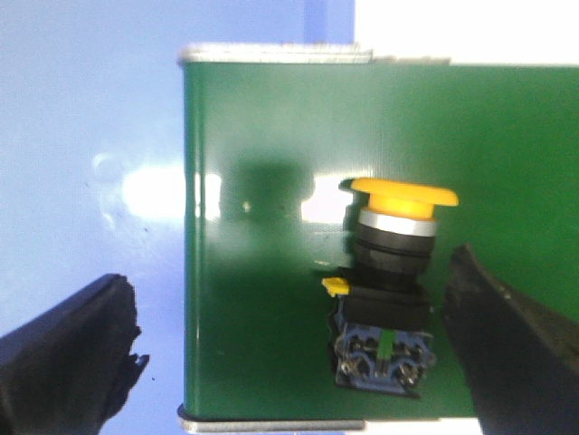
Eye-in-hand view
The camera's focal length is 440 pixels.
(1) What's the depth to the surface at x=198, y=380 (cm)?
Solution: Approximately 18.1 centimeters.
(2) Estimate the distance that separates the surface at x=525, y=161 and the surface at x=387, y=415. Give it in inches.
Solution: Approximately 4.6 inches.
